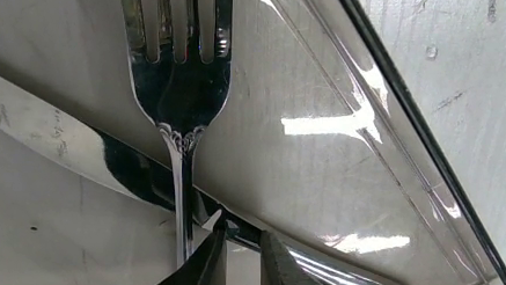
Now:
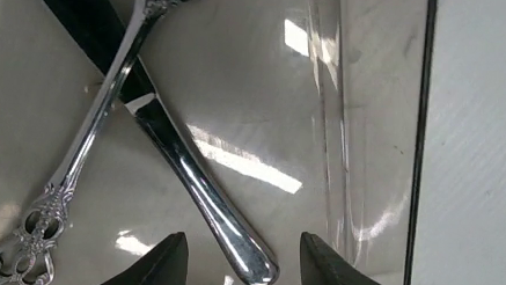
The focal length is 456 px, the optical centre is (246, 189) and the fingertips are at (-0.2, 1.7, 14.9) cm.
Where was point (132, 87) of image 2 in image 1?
[200, 210]
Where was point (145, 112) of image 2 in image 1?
[221, 225]
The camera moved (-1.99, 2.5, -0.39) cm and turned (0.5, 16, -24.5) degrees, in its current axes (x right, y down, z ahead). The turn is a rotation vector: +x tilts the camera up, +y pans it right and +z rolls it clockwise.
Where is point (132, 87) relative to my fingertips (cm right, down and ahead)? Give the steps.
Match in image 1: (200, 210)
Lens distortion: small
With the camera's turn undone = (200, 210) rotated by (-0.5, -16, 24.5) degrees = (62, 165)
Shift in y = 165 - 87 = 78 px
Pixels from centre = 165 - 189 = -24 px
Depth = (focal length · move down - pixels from centre · move ahead) / shift = (456 · 2.5 - (-24) · (-0.39)) / 78 = (1140 - 9.36) / 78 = 1130.64 / 78 = 14.5 cm
Right of the camera = (x - centre x) · depth / focal length = (132 - 246) · 14.5 / 456 = -3.6 cm
Down from the camera = (y - centre y) · depth / focal length = (87 - 189) · 14.5 / 456 = -3.2 cm
From the fingertips = (right, down, depth) - fingertips = (-3.6, -3.2, 14.5) - (-0.2, 1.7, 14.9) = (-3.4, -4.9, -0.4) cm
Would the fingertips close on that exact spot? no
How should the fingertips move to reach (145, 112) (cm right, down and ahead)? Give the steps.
Match in image 1: (221, 225)
Lens distortion: small
With the camera's turn undone = (221, 225) rotated by (-0.5, -16, 24.5) degrees = (77, 189)
Shift in y = 189 - 112 = 77 px
Pixels from centre = 189 - 189 = 0 px
Depth = (focal length · move down - pixels from centre · move ahead) / shift = (456 · 2.5 - 0 · (-0.39)) / 77 = (1140 - 0) / 77 = 1140 / 77 = 14.8 cm
Right of the camera = (x - centre x) · depth / focal length = (145 - 246) · 14.8 / 456 = -3.3 cm
Down from the camera = (y - centre y) · depth / focal length = (112 - 189) · 14.8 / 456 = -2.5 cm
From the fingertips = (right, down, depth) - fingertips = (-3.3, -2.5, 14.8) - (-0.2, 1.7, 14.9) = (-3.1, -4.2, -0.1) cm
Would the fingertips close on that exact spot? no
